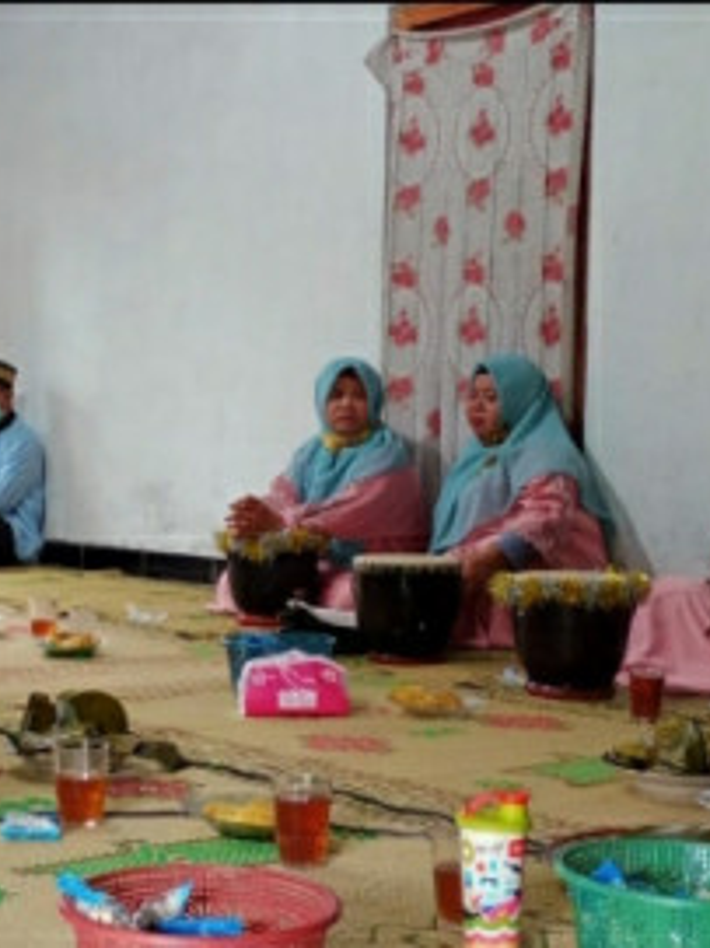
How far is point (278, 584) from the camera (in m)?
5.391
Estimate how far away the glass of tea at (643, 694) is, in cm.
366.3
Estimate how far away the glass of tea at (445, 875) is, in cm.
201.8
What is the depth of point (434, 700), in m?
3.721
